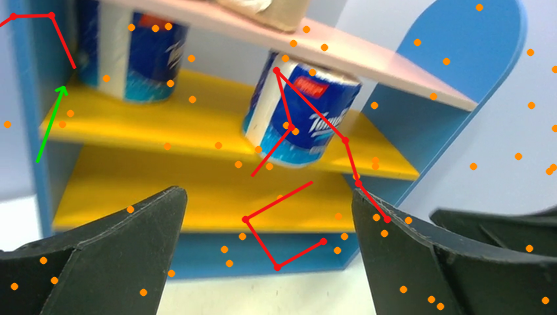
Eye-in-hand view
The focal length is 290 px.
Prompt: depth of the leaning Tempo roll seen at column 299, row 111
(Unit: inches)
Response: 11.5 inches

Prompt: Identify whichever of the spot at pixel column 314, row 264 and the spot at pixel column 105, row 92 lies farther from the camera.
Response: The spot at pixel column 314, row 264

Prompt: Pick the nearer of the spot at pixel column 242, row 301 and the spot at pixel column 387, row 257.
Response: The spot at pixel column 387, row 257

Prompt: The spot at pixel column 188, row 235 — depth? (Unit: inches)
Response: 20.6 inches

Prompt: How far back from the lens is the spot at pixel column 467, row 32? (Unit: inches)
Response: 16.1 inches

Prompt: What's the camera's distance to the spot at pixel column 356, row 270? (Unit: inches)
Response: 24.4 inches

